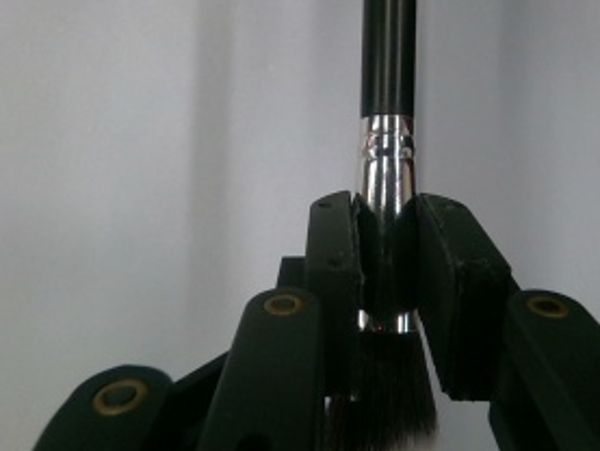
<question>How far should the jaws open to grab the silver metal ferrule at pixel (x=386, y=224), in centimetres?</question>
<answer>Close to 1.1 cm.</answer>
